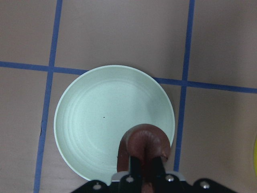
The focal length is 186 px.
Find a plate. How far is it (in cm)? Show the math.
Location: (100, 120)
Opposite edges: (59, 152), (162, 88)
Size in the image = √((162 - 59)² + (152 - 88)²) = 121 px
Actual size ≈ 19.8 cm
Distance from the camera = focal length · actual size / size in the image = 186 · 19.8 / 121 = 30.4 cm
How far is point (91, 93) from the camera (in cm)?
32.6
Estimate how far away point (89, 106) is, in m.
0.33
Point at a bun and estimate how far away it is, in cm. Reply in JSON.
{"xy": [146, 142], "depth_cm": 15.8}
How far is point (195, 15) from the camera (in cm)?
34.3
